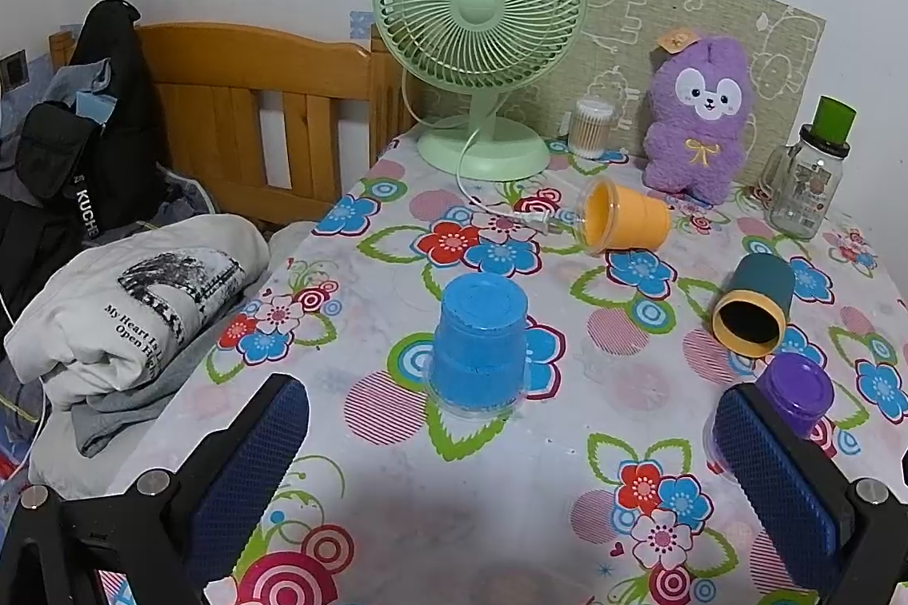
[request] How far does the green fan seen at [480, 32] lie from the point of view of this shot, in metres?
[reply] 0.458 metres from the camera.
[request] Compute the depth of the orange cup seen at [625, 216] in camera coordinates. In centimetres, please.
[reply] It's roughly 46.3 centimetres from the lens.
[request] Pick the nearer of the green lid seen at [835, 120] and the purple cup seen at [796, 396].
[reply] Should be the purple cup.
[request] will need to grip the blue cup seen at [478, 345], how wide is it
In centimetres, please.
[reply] I'd put it at 6.0 centimetres.
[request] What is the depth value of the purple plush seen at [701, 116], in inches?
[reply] It's 22.9 inches away.
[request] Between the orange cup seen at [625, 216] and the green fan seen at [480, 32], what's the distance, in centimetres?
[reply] Around 23.1 centimetres.
